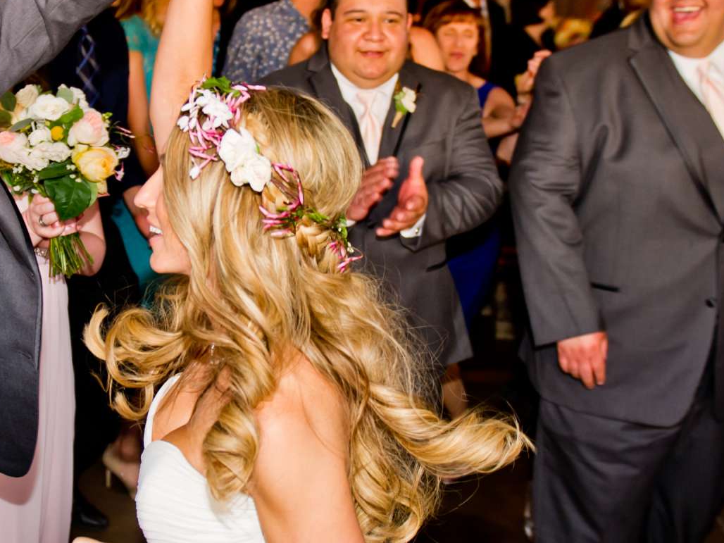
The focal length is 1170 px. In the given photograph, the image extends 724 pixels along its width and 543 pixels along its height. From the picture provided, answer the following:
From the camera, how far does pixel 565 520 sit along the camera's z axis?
10.6 feet

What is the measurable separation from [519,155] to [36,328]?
165 centimetres

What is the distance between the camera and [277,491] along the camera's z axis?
61.6 inches

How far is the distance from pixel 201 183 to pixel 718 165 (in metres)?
1.77

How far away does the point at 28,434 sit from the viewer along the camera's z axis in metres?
1.98

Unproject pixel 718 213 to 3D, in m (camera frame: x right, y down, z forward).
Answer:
(0.90, -0.15, 3.08)

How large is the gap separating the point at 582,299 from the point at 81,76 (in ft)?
5.75

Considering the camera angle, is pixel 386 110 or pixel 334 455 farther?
pixel 386 110

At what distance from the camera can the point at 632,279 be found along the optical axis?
3.11 meters

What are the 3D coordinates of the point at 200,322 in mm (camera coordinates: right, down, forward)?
(-247, 79, 1766)

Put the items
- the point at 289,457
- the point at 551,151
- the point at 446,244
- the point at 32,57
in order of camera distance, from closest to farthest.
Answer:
the point at 289,457 < the point at 32,57 < the point at 551,151 < the point at 446,244

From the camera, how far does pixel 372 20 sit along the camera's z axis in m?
3.44

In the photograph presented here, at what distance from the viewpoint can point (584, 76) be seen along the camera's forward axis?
310 centimetres

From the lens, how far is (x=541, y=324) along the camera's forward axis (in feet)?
10.2

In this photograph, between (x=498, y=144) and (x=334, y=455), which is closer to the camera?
(x=334, y=455)

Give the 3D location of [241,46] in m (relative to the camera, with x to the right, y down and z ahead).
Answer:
(-0.49, -0.92, 4.74)

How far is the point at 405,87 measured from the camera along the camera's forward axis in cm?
353

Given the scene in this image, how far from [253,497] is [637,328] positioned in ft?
5.69

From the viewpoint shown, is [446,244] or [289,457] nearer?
[289,457]

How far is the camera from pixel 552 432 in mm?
3258

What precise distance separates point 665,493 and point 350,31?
161cm

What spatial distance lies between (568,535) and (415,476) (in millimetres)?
1456

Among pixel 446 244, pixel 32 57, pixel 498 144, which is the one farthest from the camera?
pixel 498 144
